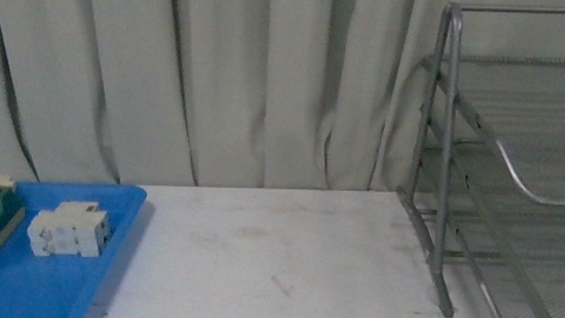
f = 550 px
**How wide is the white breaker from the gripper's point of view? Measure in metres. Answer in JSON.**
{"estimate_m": 0.09}

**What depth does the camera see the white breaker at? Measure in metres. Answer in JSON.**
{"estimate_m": 0.61}

